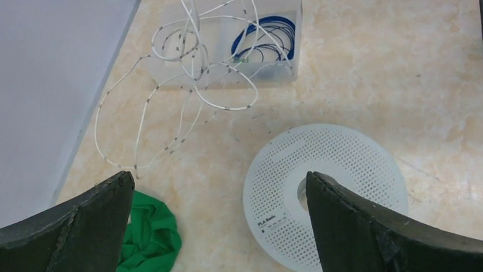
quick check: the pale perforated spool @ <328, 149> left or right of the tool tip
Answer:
right
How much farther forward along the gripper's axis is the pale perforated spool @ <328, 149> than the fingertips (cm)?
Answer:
17.2
